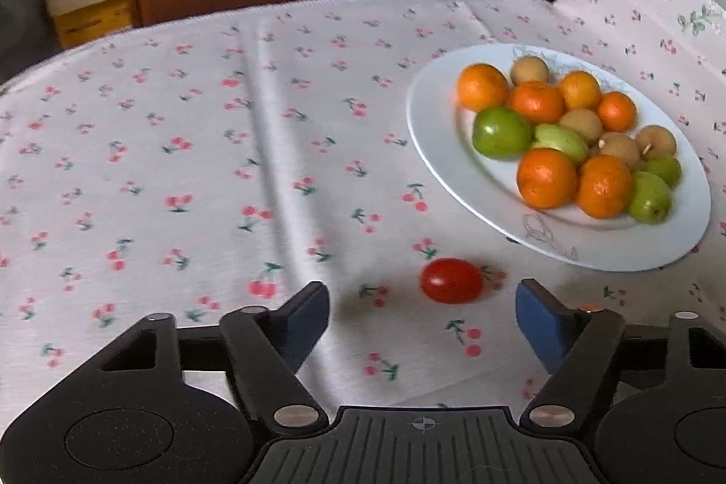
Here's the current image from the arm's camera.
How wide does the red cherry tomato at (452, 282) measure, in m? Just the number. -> 0.026
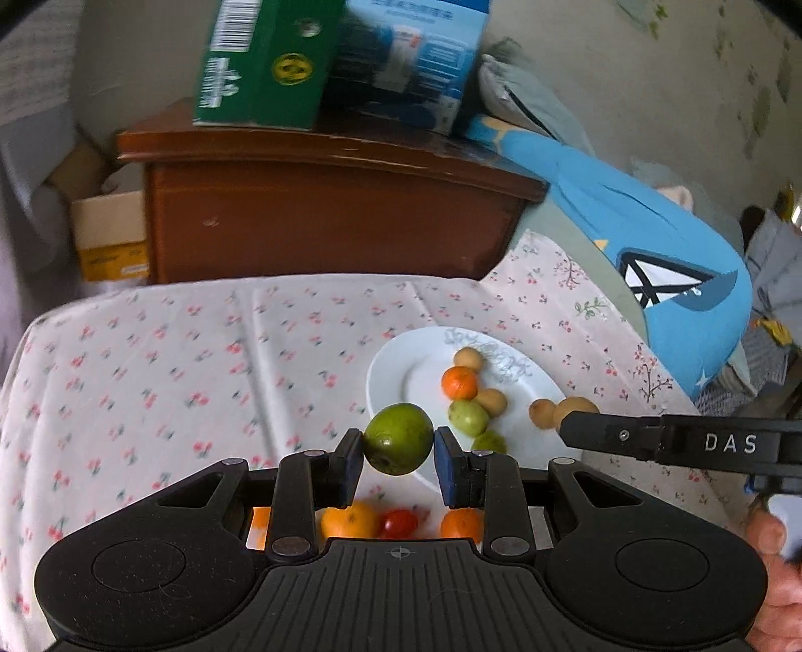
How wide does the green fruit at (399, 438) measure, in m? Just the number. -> 0.030
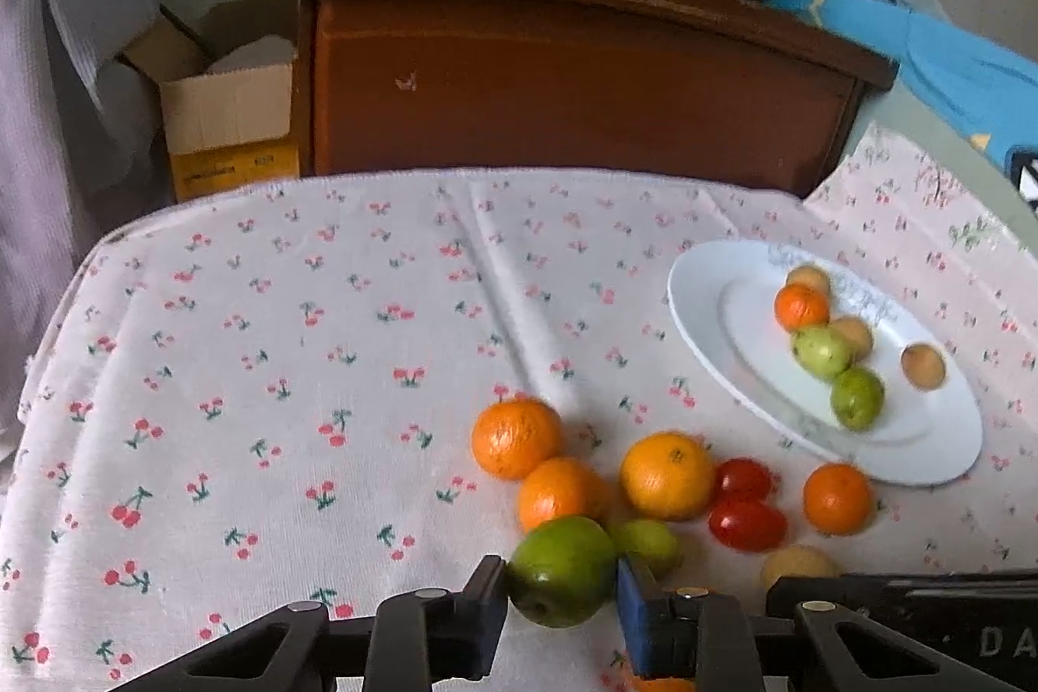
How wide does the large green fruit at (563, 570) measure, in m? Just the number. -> 0.030
